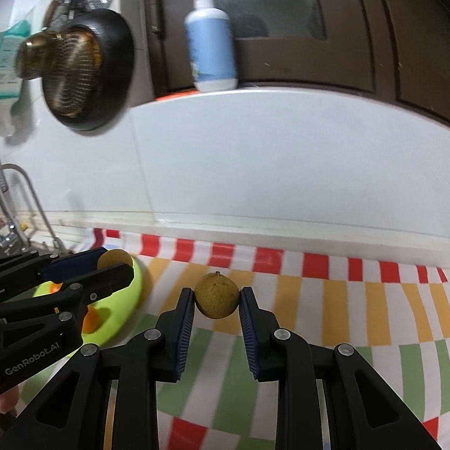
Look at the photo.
Input: Sharing only one half of the picture, left or right, which half would mostly show the striped cloth at (391,310)?
Output: right
Input: Would nudging the camera leftward bring the striped cloth at (391,310) closer to the middle of the view?
Output: no
Input: In a left-to-right scan of the image, is the round lime-green plate at (117,308) met before or after the midpoint?
Output: before
